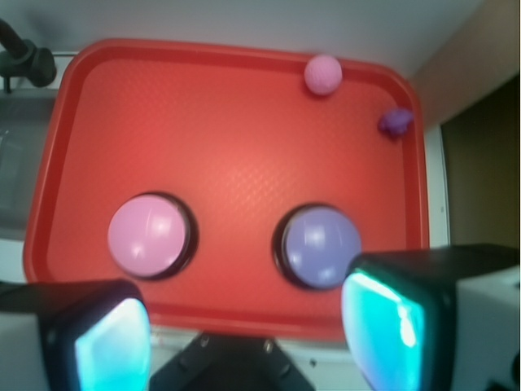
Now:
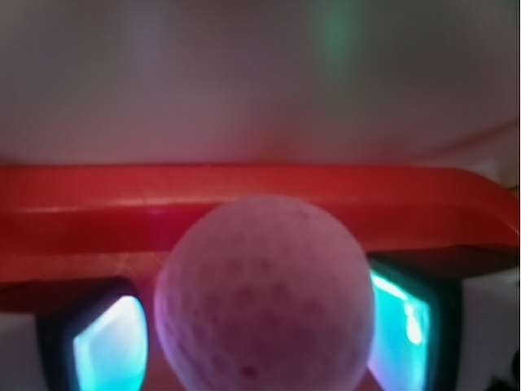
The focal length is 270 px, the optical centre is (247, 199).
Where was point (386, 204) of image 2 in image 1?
[358, 69]
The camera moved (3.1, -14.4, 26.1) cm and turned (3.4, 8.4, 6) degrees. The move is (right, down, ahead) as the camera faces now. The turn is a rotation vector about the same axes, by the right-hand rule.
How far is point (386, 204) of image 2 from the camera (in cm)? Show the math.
Match in image 1: (358, 69)
Lens distortion: small
Corrected for the turn = (358, 69) rotated by (-3.4, -8.4, -6) degrees = (300, 85)
Disparity in y = 85 - 204 = -119 px
Pixels from centre = 85 - 199 = -114 px
Depth = (focal length * move down - pixels from centre * move ahead) / disparity = (270 * (-14.4) - (-114) * 26.1) / (-119) = (-3888 - (-2975.4)) / (-119) = -912.6 / (-119) = 7.7 cm
